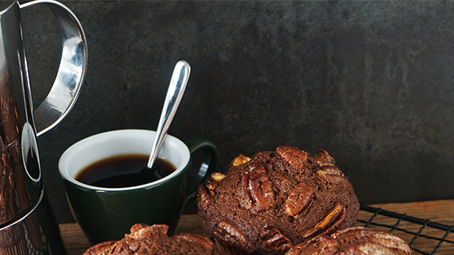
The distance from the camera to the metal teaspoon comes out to five hundred sixty-eight millimetres.
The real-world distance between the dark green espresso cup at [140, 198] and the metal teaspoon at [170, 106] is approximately fifty-eight millimetres.
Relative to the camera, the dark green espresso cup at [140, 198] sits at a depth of five hundred forty-eight millimetres.
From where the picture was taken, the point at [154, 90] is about six hundred twenty-one millimetres away.
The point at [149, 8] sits five hundred ninety-two millimetres from the camera.
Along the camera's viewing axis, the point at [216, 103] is six hundred thirty-two millimetres out.
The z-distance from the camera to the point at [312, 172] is five hundred fifty-two millimetres.
